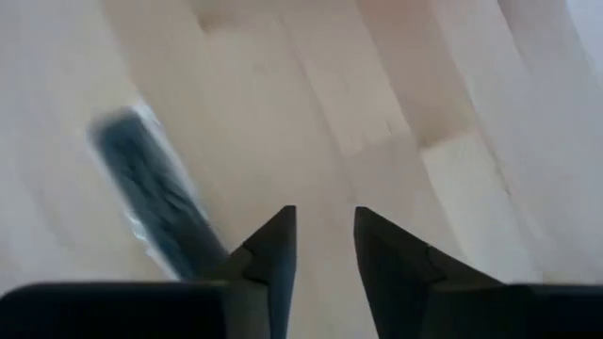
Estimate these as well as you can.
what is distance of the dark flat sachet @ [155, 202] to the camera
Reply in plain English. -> The range from the camera to the dark flat sachet @ [155, 202] is 6.7 inches.
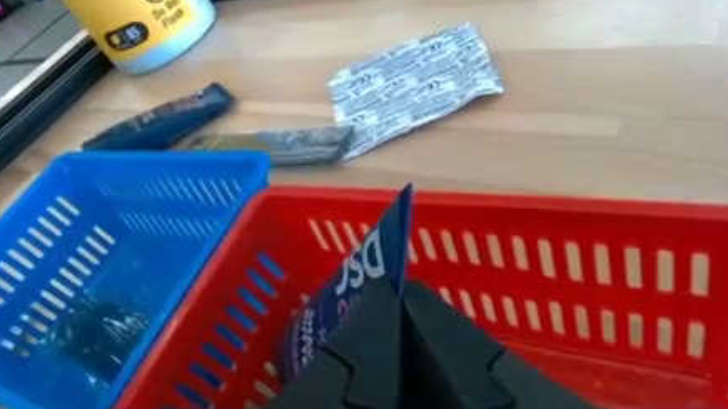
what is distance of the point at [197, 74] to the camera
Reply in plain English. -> The range from the camera to the point at [197, 74] is 17.1 inches.
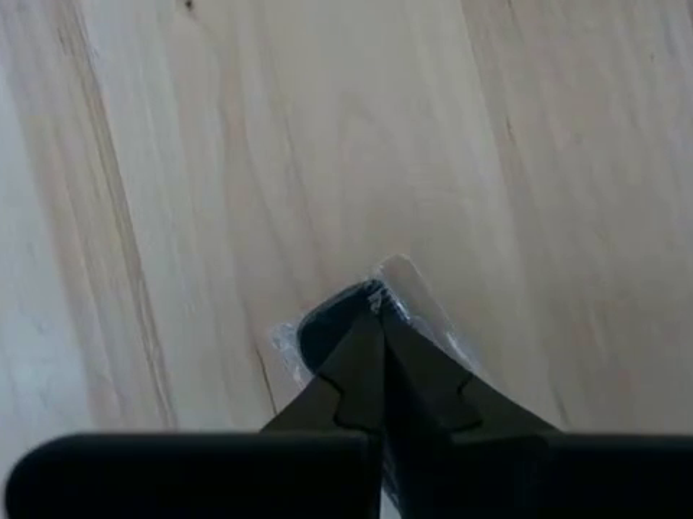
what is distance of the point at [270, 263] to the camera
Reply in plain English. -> The range from the camera to the point at [270, 263] is 4.6 inches.
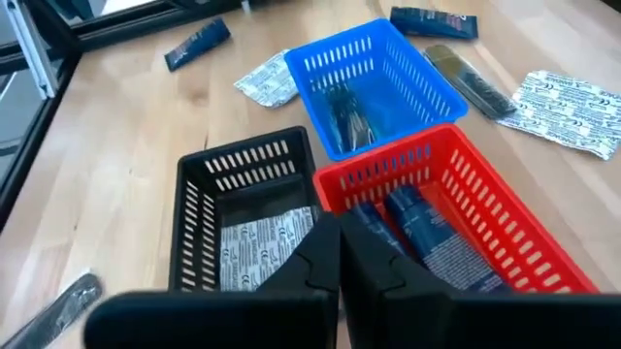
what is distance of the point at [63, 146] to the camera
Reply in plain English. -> The range from the camera to the point at [63, 146] is 15.6 inches.
